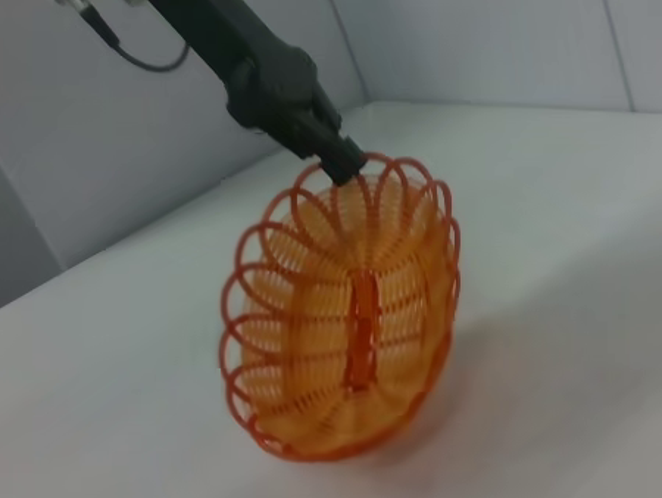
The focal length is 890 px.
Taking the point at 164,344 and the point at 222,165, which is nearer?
the point at 164,344

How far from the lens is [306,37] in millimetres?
1023

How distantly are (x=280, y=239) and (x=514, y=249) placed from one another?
0.18 meters

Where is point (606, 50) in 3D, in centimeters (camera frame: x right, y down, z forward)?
(21.4, -15.4, 69.8)

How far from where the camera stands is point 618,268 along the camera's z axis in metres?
0.52

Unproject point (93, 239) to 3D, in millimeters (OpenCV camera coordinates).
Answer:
(-253, -10, 950)

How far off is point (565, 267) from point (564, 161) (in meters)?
0.17

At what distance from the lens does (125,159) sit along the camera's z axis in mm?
949

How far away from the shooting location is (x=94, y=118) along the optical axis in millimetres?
925

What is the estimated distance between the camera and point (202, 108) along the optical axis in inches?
38.55

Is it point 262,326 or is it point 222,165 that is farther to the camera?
point 222,165

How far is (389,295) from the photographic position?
18.90 inches

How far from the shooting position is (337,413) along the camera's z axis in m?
0.46

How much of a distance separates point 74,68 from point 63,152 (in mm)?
85

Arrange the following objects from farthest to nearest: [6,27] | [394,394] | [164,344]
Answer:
[6,27] → [164,344] → [394,394]

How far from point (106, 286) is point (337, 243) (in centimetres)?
42.7

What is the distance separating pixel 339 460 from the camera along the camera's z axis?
455mm

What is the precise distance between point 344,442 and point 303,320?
7.3 cm

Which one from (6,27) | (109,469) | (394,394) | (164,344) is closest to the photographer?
(394,394)

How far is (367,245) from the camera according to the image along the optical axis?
0.48 metres

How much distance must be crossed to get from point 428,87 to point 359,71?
0.14 m

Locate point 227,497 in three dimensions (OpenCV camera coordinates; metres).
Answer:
(-0.054, 0.129, 0.465)

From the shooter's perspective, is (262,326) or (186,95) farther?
(186,95)
